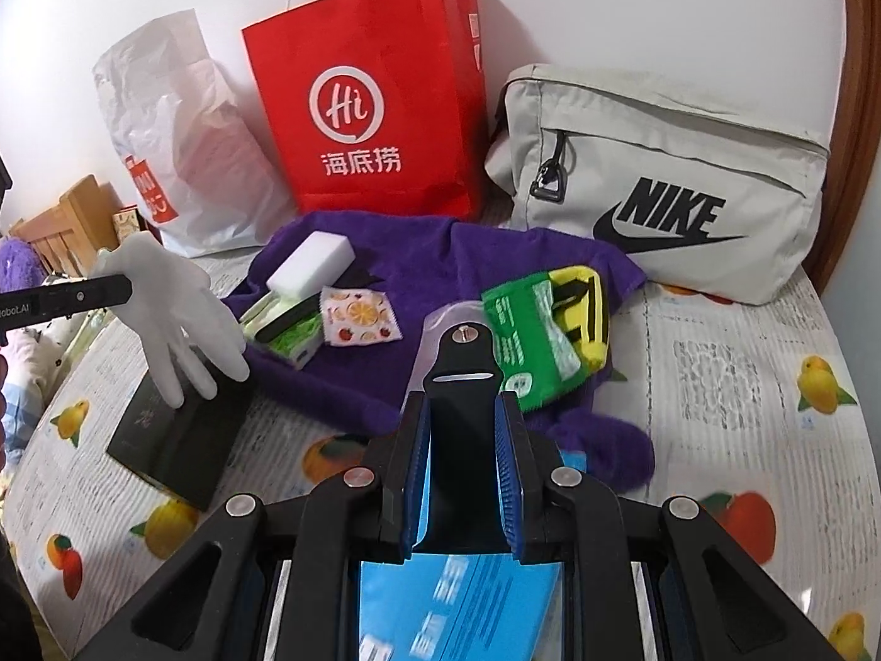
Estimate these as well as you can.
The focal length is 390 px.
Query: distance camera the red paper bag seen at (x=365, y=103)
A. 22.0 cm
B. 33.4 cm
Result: B
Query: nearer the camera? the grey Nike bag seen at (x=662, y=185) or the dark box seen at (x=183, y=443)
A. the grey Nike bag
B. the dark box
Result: B
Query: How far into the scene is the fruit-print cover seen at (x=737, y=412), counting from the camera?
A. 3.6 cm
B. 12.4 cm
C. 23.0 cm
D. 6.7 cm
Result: C
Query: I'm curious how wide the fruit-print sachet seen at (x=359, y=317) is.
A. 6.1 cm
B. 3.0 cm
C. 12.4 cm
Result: A
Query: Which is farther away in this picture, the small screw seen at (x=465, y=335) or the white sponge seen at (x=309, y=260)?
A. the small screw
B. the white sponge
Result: B
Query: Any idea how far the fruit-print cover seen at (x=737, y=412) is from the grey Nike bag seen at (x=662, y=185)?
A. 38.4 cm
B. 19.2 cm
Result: B
